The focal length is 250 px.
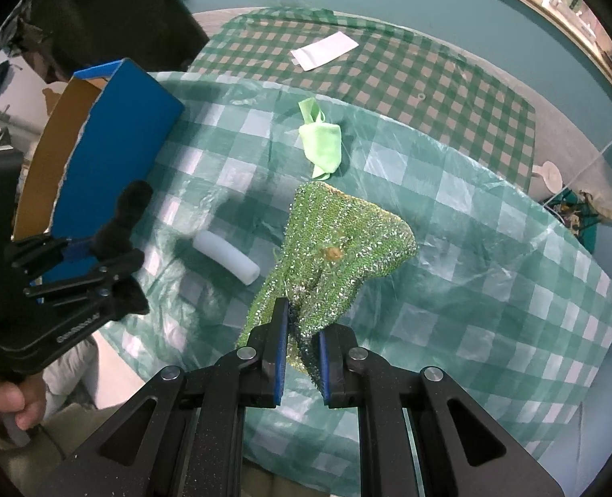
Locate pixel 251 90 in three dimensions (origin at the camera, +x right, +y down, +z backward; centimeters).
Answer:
(-6.0, -17.3, -22.8)

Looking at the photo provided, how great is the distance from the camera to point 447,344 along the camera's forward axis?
180 mm

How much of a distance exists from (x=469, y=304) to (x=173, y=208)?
0.305 metres

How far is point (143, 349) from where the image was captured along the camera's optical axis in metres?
0.236

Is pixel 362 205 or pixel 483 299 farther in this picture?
pixel 483 299

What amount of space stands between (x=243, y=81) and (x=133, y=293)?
0.806 feet

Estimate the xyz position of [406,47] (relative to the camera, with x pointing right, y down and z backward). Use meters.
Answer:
(0.302, -0.591, -0.508)

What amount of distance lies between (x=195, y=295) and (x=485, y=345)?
0.284m

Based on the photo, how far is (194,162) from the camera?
0.236 meters

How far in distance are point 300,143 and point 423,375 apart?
8.22 inches

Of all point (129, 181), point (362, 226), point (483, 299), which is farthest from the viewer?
point (129, 181)

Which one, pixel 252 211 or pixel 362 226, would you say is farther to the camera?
pixel 252 211

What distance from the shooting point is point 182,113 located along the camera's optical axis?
24.5cm

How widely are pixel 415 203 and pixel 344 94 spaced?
49.3 cm

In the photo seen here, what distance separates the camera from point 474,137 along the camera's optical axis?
48.8 cm

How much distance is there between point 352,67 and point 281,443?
30.97 inches

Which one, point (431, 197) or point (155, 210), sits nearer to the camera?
point (431, 197)

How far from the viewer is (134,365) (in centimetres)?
23.8

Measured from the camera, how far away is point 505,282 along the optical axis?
0.172m

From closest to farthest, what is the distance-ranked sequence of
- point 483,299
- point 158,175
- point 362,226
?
point 362,226, point 483,299, point 158,175

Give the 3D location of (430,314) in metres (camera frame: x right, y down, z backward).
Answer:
(0.105, 0.056, -0.185)

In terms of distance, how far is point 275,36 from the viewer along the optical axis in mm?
615

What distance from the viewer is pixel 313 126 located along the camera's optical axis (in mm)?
179
